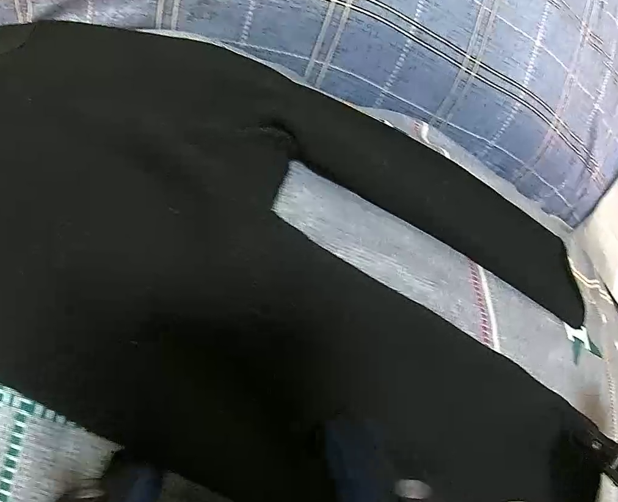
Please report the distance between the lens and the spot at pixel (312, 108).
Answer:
22.2 centimetres
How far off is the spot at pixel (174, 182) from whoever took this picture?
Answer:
15.7 centimetres
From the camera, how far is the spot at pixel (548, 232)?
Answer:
31.5 centimetres
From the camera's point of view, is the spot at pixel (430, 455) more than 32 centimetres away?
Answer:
no
